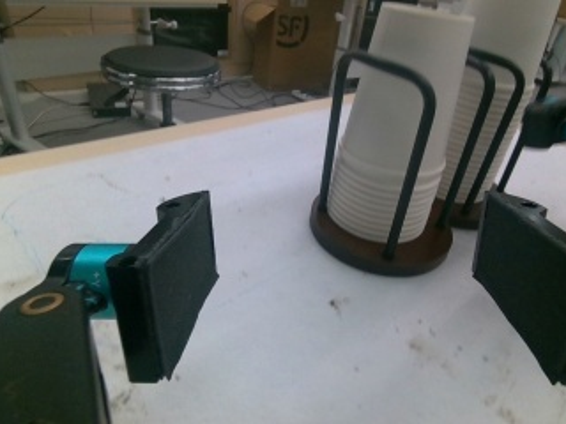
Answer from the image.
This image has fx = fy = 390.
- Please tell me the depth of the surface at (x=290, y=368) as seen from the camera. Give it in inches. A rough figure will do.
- ~7 inches
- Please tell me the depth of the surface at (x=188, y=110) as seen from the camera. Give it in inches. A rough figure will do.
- ~88 inches
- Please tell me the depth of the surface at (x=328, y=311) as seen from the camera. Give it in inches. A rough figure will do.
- ~9 inches
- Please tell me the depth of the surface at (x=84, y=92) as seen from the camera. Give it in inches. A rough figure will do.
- ~88 inches
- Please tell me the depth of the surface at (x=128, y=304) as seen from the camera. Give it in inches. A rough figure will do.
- ~3 inches
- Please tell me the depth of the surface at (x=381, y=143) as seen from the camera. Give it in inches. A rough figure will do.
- ~9 inches
